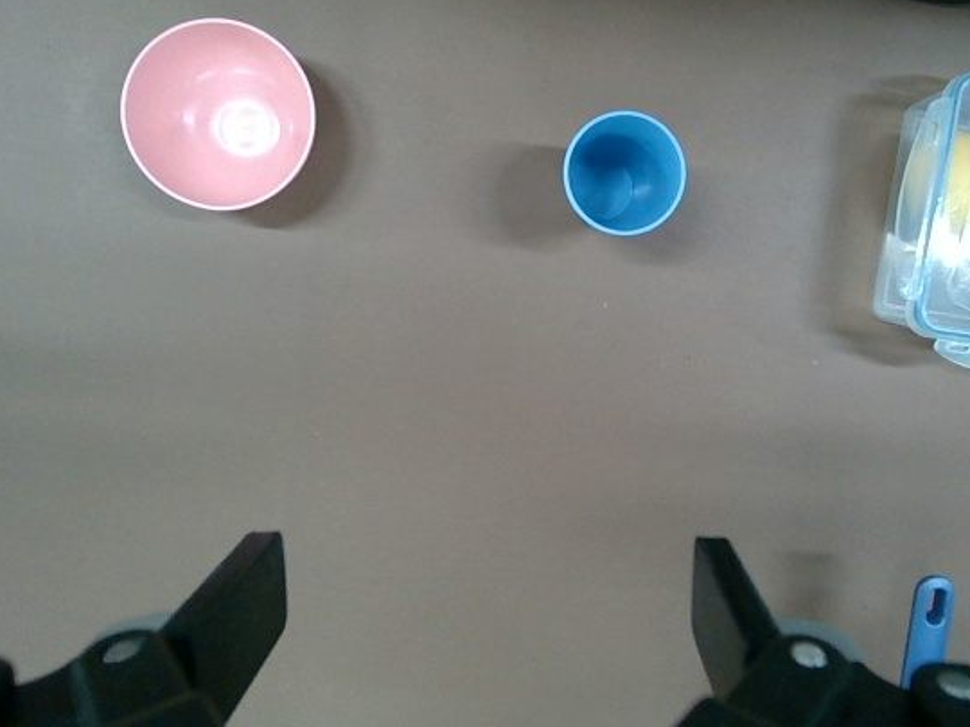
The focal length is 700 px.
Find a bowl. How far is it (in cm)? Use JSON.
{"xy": [216, 94], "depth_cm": 53.3}
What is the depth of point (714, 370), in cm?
58.8
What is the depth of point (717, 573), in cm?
12.9
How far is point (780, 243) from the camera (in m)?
0.585
